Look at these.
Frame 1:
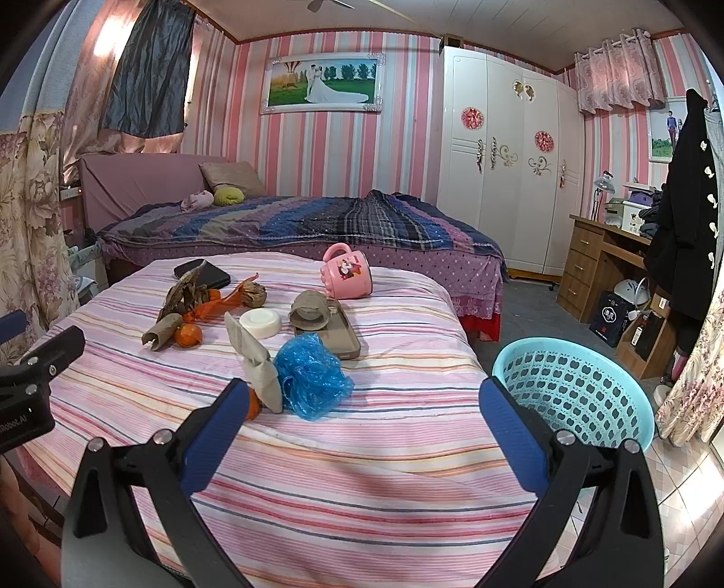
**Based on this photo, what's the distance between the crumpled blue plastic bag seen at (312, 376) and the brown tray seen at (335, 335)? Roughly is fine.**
Around 123 mm.

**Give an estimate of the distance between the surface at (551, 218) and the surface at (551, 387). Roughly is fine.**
Around 2505 mm.

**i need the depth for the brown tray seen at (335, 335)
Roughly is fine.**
Around 360 mm.

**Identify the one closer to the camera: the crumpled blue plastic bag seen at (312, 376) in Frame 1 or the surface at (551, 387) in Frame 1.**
The crumpled blue plastic bag seen at (312, 376) in Frame 1.

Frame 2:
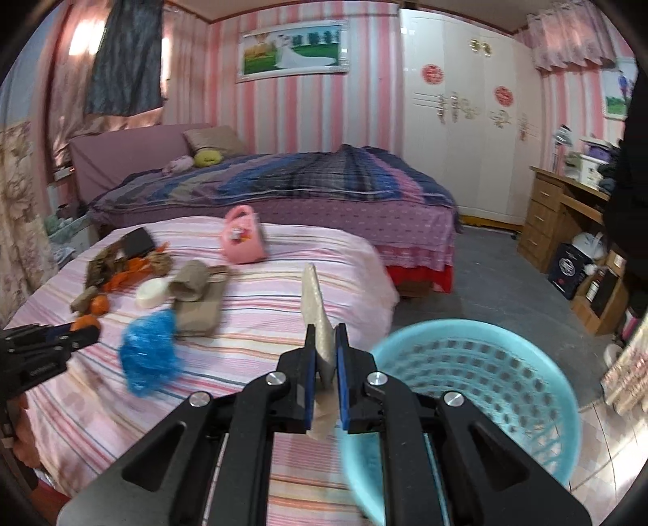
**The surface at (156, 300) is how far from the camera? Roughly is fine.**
Around 290 mm.

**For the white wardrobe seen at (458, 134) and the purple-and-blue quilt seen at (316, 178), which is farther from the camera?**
The white wardrobe.

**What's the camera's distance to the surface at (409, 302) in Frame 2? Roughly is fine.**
Around 1109 mm.

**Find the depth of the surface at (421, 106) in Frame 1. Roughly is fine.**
Around 2393 mm.

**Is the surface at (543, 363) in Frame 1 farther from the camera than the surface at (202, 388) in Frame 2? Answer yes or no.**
Yes.

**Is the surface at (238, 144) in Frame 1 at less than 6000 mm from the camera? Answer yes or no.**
Yes.

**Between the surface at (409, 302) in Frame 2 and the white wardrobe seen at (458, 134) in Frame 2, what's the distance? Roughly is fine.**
Around 1719 mm.

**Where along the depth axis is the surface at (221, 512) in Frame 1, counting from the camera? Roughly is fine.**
Around 131 mm.

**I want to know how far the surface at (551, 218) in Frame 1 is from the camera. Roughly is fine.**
Around 2155 mm.

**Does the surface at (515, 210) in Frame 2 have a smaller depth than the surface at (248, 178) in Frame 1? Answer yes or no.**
Yes.

